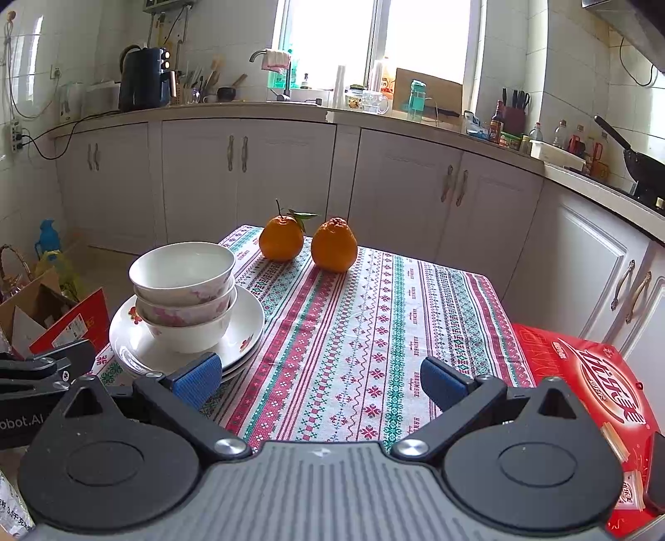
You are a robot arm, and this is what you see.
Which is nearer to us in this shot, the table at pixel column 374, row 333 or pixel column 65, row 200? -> the table at pixel column 374, row 333
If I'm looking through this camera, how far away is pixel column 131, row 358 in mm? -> 277 mm
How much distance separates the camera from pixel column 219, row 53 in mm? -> 1261 mm
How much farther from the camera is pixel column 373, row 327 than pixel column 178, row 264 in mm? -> 111 mm
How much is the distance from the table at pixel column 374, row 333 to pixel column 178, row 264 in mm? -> 267 mm
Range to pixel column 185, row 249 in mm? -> 325 mm
